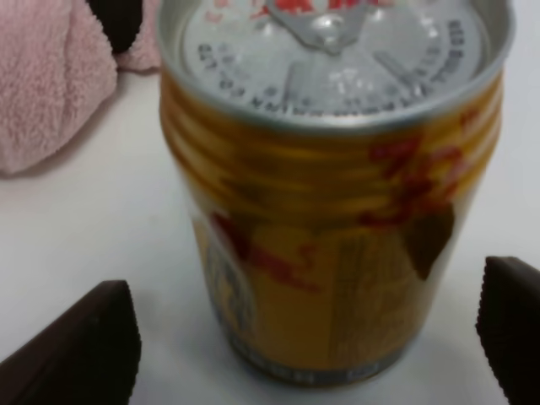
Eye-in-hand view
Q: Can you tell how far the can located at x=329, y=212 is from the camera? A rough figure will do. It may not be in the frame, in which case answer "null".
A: approx. 76 mm
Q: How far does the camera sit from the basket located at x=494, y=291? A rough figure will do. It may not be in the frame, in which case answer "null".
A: null
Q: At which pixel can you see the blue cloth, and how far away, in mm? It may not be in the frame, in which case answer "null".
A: null
